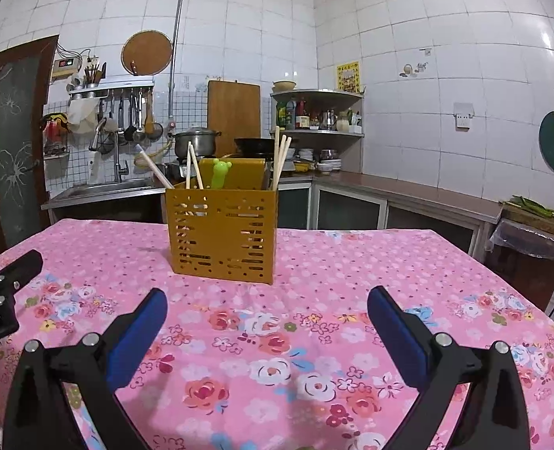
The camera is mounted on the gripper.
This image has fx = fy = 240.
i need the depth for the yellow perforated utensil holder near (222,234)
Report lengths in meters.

~0.324 m

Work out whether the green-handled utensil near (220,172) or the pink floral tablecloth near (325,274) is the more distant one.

the pink floral tablecloth

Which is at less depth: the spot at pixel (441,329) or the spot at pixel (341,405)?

the spot at pixel (341,405)

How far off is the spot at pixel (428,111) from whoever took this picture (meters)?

~1.270 m

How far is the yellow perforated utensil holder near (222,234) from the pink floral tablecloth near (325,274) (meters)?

~0.164 m

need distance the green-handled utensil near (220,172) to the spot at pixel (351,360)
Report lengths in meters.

~0.260 m

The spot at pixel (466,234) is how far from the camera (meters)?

~0.792 m

